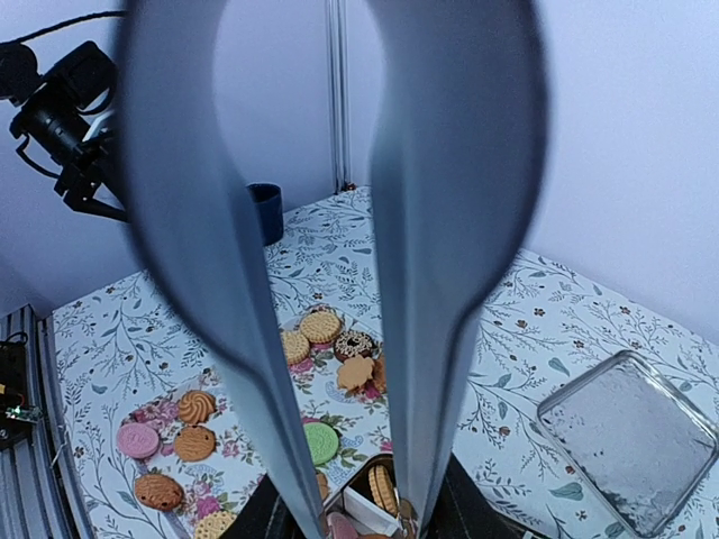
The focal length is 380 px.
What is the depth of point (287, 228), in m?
0.699
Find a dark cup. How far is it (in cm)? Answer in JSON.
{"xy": [265, 193], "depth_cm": 65.7}
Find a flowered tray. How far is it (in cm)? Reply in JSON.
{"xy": [218, 483], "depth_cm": 28.6}
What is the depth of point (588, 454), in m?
0.293
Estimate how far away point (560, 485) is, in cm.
27.3
